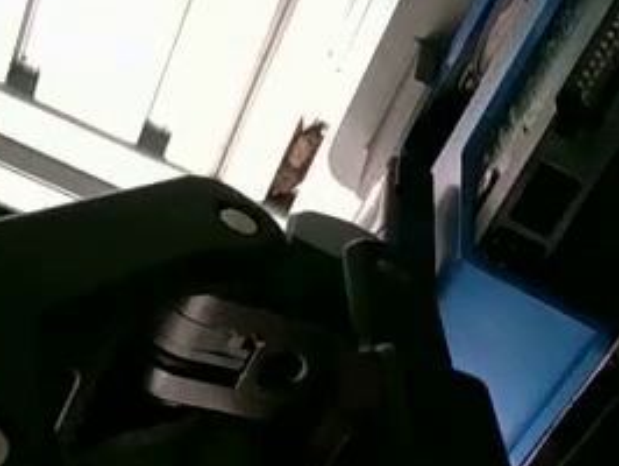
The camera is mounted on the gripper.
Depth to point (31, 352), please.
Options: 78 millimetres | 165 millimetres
78 millimetres
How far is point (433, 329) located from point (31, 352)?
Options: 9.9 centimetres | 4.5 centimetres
4.5 centimetres
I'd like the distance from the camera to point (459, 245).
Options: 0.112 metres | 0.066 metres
0.112 metres
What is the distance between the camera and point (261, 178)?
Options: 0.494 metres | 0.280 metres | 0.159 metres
0.280 metres
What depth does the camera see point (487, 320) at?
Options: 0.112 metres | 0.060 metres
0.112 metres
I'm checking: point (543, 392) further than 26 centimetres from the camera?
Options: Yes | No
No
